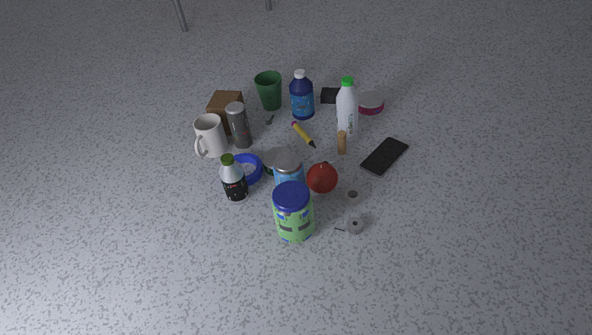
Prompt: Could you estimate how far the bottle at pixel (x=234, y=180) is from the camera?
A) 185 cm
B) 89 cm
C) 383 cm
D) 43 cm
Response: B

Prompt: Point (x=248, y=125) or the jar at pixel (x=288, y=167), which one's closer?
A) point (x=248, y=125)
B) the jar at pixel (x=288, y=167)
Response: B

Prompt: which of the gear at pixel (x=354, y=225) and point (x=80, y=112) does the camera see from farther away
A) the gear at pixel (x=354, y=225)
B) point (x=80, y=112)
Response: B

